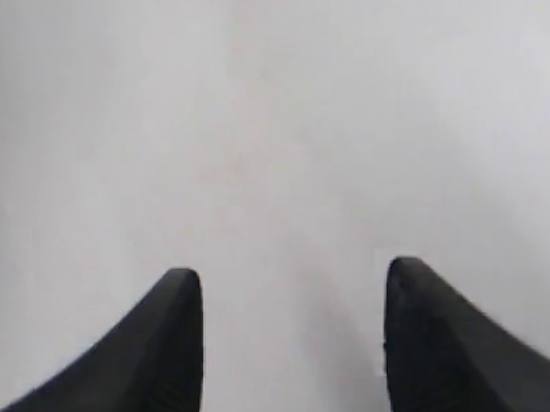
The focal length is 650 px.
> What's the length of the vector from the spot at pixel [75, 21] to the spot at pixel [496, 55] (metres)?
0.187 metres
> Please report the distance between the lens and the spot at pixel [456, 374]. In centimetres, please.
8.1 centimetres
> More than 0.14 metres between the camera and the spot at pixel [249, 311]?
Yes
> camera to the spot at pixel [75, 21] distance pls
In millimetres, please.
292 millimetres
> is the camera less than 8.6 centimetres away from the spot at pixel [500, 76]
No
